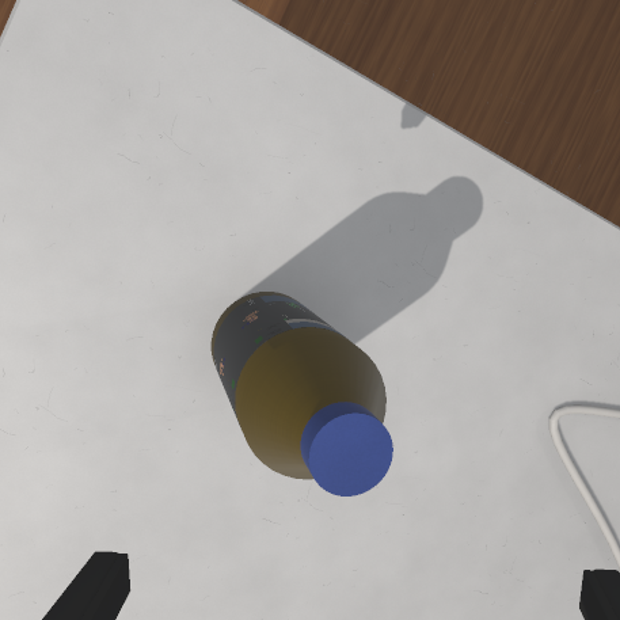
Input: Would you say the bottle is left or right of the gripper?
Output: left
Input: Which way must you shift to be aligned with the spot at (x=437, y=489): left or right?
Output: right
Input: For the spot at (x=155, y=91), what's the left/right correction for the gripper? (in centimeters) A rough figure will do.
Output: left: 11
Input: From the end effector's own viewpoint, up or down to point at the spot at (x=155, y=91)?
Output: up
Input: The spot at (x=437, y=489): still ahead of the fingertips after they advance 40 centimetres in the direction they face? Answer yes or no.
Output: no
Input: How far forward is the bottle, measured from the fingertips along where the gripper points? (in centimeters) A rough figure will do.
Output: 11
